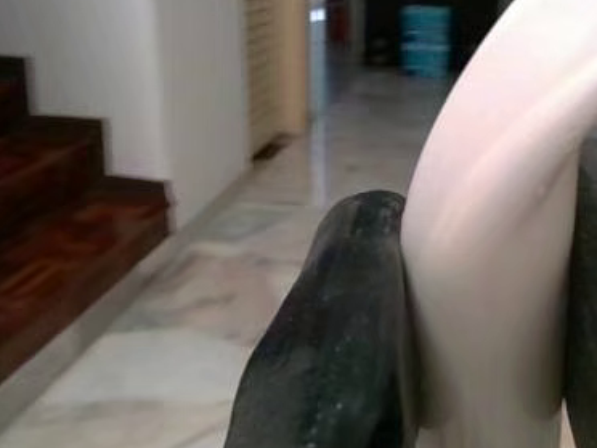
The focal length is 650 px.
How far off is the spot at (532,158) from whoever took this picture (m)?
The camera is 0.058 m from the spot at (532,158).
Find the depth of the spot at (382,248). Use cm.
It's about 7.3 cm away.
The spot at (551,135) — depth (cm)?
I'd say 5.8 cm.
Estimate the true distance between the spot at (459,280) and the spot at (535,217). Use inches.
~0.4 in
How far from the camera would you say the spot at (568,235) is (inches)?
2.6 in from the camera.
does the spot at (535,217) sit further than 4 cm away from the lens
Yes.
